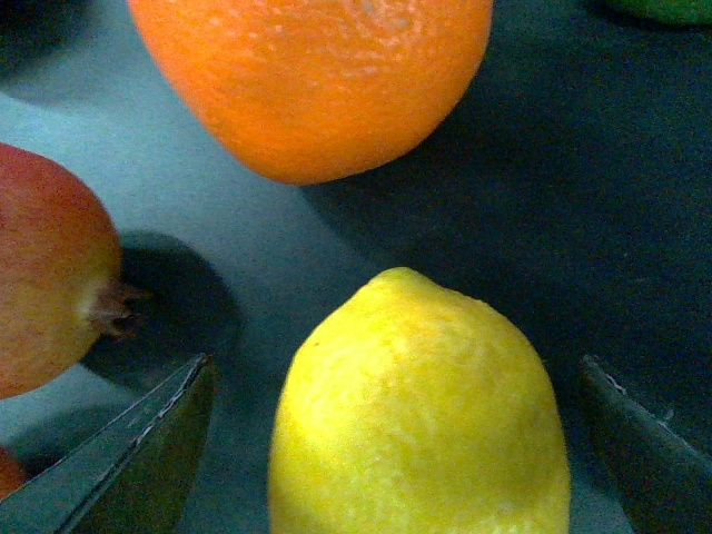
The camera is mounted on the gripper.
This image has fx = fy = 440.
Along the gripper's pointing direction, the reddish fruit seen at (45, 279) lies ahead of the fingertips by 0.011 metres.
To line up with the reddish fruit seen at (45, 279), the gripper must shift left.
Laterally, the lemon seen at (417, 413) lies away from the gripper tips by 0.002 metres right.
